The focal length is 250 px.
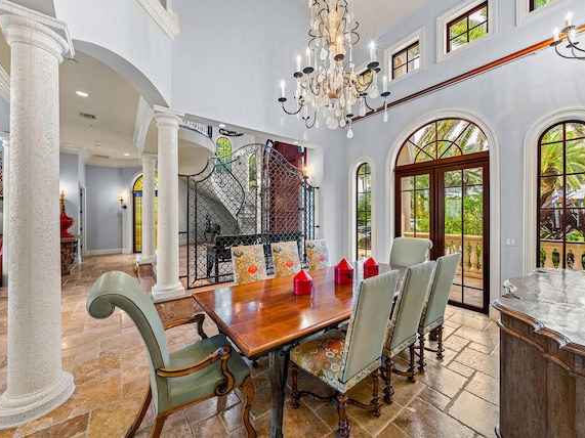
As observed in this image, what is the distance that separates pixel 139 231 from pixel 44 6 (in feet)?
25.6

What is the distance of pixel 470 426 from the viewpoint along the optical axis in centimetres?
165

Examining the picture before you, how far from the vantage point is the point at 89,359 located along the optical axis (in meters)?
2.26

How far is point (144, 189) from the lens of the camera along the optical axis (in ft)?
16.7

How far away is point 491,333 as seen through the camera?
2.95 metres

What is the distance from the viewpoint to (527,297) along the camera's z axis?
5.02 ft

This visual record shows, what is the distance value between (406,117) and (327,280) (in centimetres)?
334

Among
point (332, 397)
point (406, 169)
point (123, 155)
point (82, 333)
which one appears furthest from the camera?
point (123, 155)

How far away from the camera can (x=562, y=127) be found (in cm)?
296

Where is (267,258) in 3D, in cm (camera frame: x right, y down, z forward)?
(-51, 79, 494)

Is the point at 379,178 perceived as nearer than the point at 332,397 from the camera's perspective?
No

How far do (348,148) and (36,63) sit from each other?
4.67 metres

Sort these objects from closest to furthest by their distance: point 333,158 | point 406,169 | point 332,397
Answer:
point 332,397, point 406,169, point 333,158

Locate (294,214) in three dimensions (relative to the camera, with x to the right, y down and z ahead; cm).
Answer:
(3, -11, 586)

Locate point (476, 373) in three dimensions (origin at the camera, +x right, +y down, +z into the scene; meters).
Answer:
(1.57, 1.32, 2.22)

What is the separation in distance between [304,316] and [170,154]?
266cm

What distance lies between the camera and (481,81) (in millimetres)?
3498

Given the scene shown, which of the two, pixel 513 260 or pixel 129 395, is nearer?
pixel 129 395

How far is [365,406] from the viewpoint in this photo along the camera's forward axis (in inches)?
65.5

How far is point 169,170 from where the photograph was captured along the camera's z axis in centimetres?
311

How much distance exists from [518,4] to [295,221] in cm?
475

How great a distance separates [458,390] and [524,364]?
0.90 meters

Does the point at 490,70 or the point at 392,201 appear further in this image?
the point at 392,201
